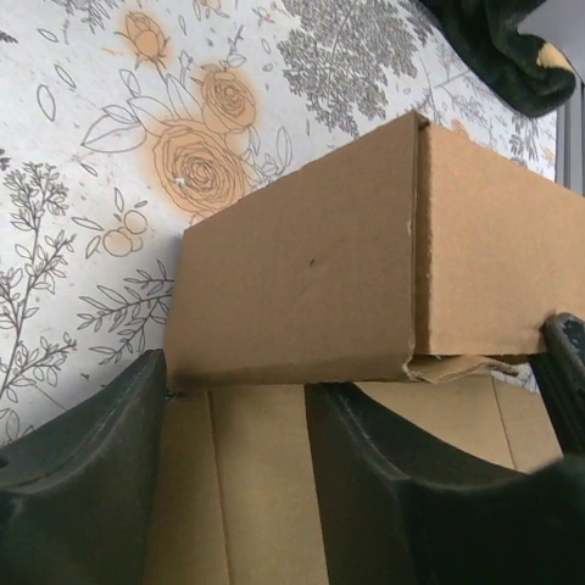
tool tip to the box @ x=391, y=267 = 0.06 meters
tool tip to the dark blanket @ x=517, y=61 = 0.34 meters
